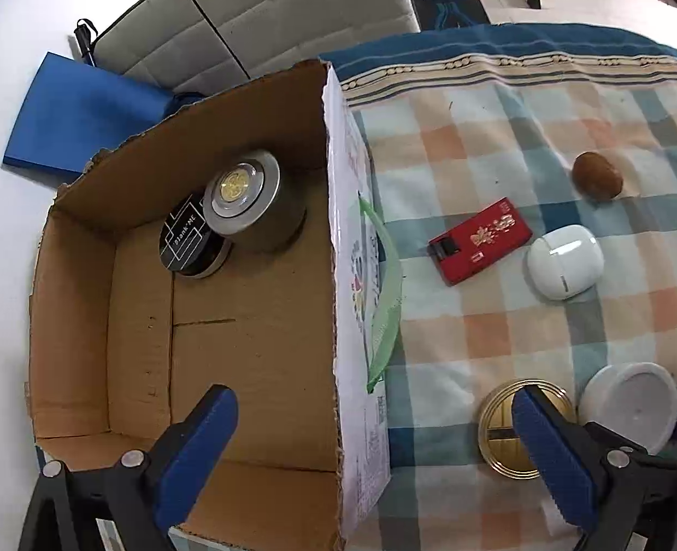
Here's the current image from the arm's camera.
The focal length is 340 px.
As far as I can tell, point (319, 506) is 153 millimetres from the camera.
In camera coordinates, point (426, 475) has a depth of 191 millimetres.
The picture puts point (369, 320) at a depth of 165 millimetres.
Point (498, 13) appears at a camera distance of 1052 millimetres.
Point (369, 320) and point (426, 475) are 121 millimetres apart.
Point (578, 303) has a depth from the camera of 182 millimetres.
From point (578, 303) to point (498, 13) it is 1593 millimetres.
From the viewpoint of this photo, point (155, 416) is 273 millimetres away.
